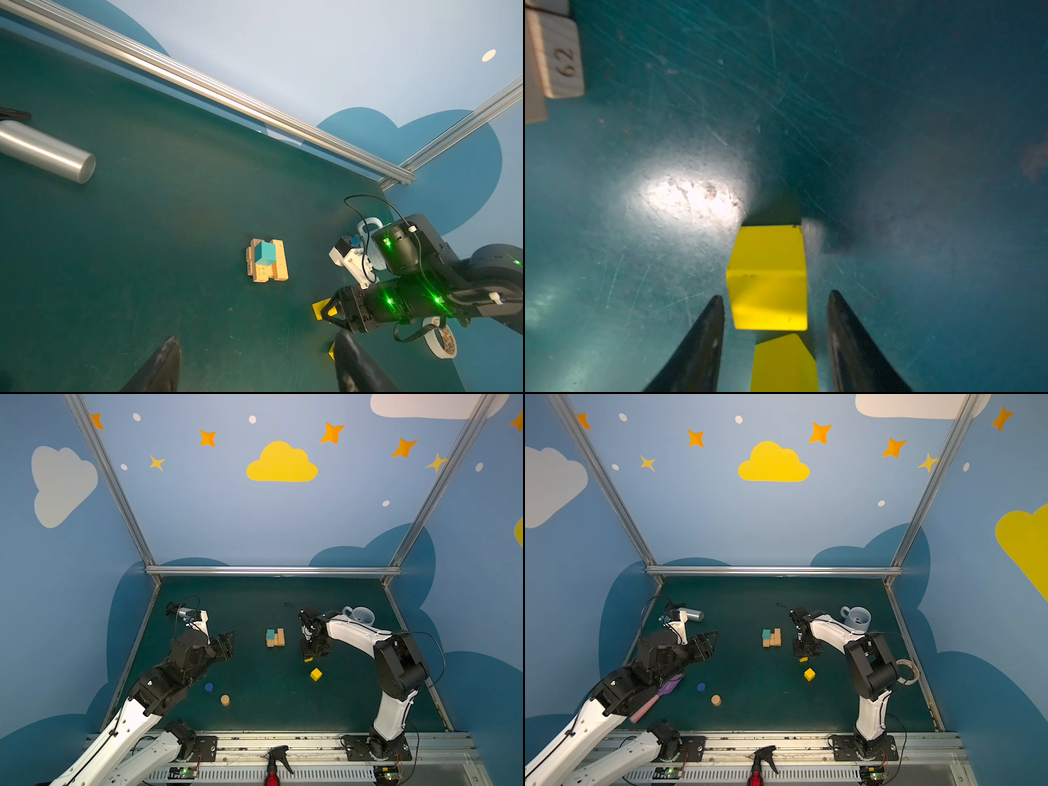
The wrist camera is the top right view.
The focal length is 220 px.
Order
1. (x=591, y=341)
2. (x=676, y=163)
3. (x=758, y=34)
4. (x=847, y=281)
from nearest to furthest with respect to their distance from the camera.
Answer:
(x=758, y=34) < (x=676, y=163) < (x=847, y=281) < (x=591, y=341)

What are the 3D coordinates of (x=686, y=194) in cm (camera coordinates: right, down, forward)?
(-4.8, -0.1, 10.2)

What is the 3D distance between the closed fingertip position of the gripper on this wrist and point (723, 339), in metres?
0.074

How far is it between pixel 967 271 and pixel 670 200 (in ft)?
0.494

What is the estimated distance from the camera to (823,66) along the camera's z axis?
0.079 m

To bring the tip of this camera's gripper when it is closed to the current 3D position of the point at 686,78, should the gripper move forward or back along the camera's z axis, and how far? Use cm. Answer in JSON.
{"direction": "back", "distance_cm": 1.7}

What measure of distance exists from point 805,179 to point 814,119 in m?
0.024

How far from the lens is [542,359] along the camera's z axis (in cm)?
16.2

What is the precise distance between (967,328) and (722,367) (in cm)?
15.4

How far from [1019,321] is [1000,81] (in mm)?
124

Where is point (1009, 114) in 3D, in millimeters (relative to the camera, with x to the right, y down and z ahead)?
(83, -29, 87)

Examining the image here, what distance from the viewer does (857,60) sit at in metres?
0.079

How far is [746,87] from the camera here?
0.269 ft

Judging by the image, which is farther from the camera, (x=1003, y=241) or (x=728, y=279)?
(x=1003, y=241)

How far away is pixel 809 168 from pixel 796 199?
1.5cm

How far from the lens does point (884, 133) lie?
0.295 feet

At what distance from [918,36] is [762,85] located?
0.056 metres

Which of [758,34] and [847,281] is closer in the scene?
[758,34]

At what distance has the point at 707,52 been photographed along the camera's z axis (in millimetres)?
77

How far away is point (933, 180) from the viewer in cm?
9.9

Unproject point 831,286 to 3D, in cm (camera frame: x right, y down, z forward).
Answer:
(2.4, 4.5, 12.6)

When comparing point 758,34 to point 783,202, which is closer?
point 758,34

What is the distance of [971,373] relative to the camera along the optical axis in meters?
0.155

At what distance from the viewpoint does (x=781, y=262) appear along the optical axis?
0.088 m

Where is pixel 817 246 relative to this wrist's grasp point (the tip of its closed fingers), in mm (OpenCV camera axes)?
(23, -20, 17)

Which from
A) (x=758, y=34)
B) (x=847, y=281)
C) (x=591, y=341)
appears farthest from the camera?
(x=591, y=341)

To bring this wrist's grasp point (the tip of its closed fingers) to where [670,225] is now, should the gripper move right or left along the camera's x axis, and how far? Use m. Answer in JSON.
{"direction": "left", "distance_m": 0.051}
